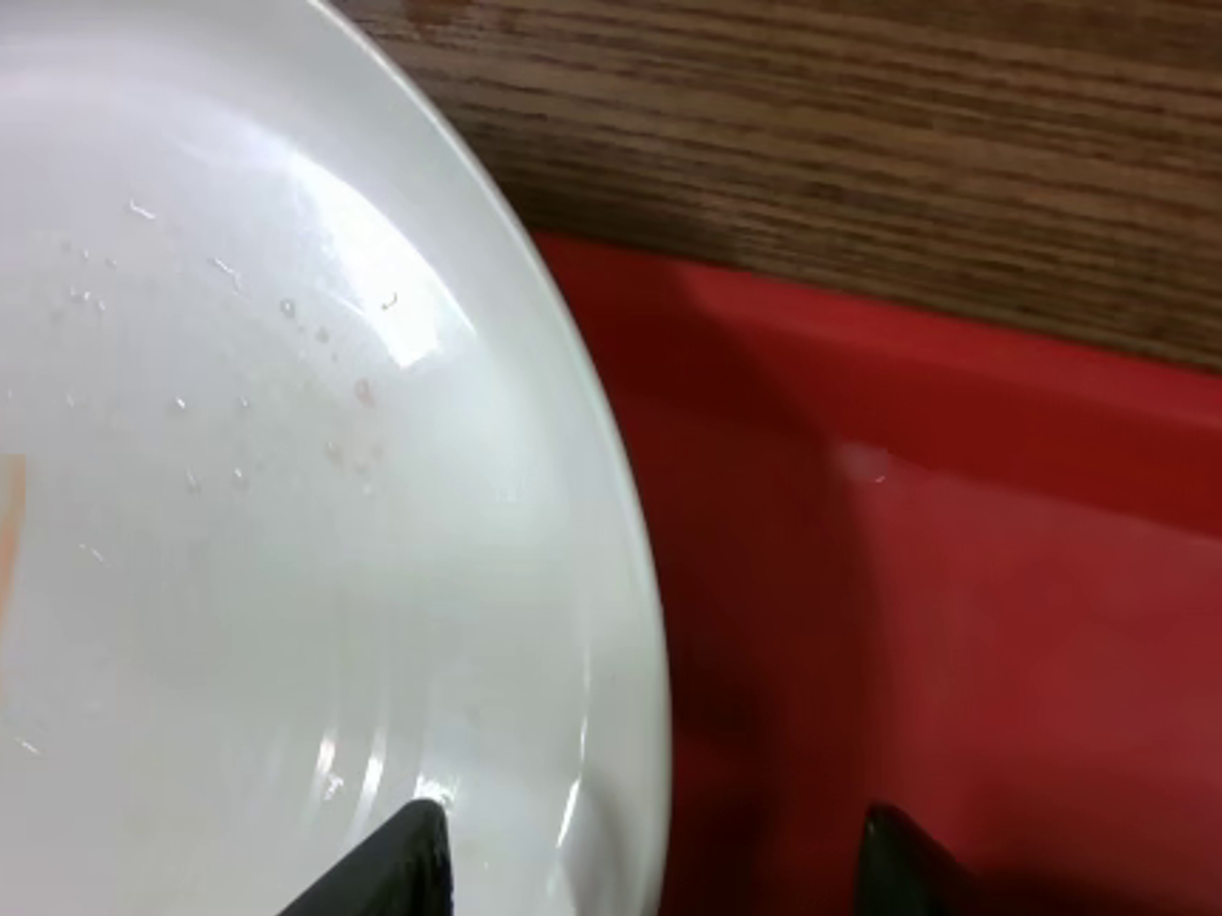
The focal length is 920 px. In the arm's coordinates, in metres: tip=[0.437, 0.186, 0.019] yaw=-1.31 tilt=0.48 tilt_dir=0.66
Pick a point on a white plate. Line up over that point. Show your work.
White plate: pixel (134, 208)
Spot straight below the gripper: (690, 777)
Error right in the image ≈ -0.074 m
Error up in the image ≈ 0.073 m
Image right, in the arm's axes = (cos(yaw), sin(yaw)) = (cos(-1.31), sin(-1.31)) = (0.258, -0.966)
Image up, in the arm's axes = (-sin(yaw), cos(yaw)) = (0.966, 0.258)
Move = error right × image right + error up × image up = -0.074 × (0.258, -0.966) + 0.073 × (0.966, 0.258) = (0.051, 0.090) m
Target = tip + move = (0.437, 0.186) + (0.051, 0.090) = (0.488, 0.276) m
Length of the move = √(0.051² + 0.090²) = 0.103 m
Already lined up (within 0.02 m)? 0.103 ≥ 0.02, so no
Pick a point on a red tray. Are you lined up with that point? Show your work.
Red tray: pixel (1124, 608)
Spot straight below the gripper: (690, 777)
Error right in the image ≈ 0.052 m
Error up in the image ≈ 0.023 m
Image right, in the arm's axes = (cos(yaw), sin(yaw)) = (cos(-1.31), sin(-1.31)) = (0.258, -0.966)
Image up, in the arm's axes = (-sin(yaw), cos(yaw)) = (0.966, 0.258)
Move = error right × image right + error up × image up = 0.052 × (0.258, -0.966) + 0.023 × (0.966, 0.258) = (0.036, -0.044) m
Target = tip + move = (0.437, 0.186) + (0.036, -0.044) = (0.473, 0.142) m
Length of the move = √(0.036² + (-0.044)²) = 0.057 m
Lined up (within 0.02 m)? 0.057 ≥ 0.02, so no
